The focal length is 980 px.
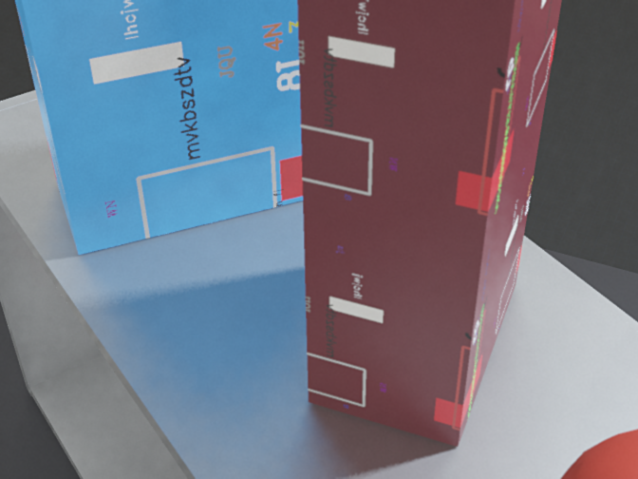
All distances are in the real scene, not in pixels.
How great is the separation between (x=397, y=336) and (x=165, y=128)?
0.152 m

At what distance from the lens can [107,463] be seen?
62.6 cm

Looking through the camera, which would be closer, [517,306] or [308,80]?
[308,80]

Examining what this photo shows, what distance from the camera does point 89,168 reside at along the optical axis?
1.403 feet

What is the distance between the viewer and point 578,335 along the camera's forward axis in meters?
0.412

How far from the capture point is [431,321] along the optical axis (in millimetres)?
332

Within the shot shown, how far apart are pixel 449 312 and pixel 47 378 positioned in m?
0.430

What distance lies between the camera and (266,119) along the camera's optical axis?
446 mm

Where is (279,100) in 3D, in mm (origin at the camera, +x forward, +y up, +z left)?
(442, 63, 18)

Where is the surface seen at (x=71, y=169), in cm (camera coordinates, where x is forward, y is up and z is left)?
(42.5, 3.0, 10.7)

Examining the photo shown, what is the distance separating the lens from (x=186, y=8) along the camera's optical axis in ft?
1.307

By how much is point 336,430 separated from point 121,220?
0.148 meters

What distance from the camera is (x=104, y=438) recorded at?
2.105ft

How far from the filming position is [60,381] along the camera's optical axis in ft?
2.230

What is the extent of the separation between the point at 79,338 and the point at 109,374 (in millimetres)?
33

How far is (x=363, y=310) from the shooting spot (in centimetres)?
34.1

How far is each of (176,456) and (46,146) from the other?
0.219 meters

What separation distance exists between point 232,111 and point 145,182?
5.1 cm

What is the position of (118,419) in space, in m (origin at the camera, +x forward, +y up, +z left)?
(0.654, -0.120, 0.134)
